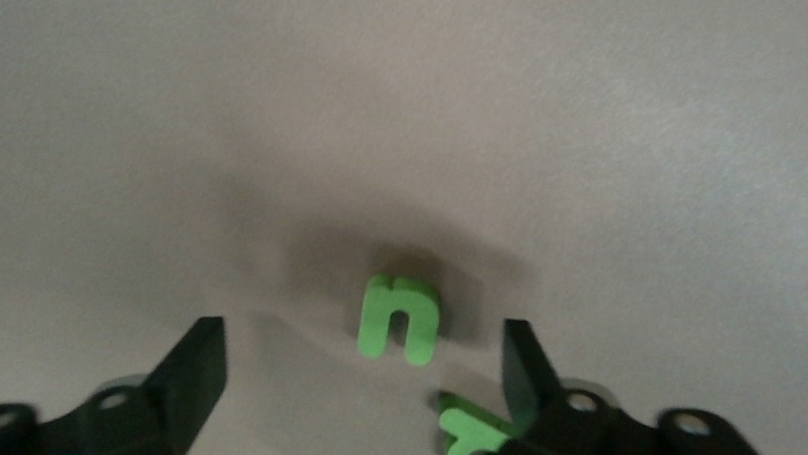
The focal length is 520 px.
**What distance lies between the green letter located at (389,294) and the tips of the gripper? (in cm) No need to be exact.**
3 cm

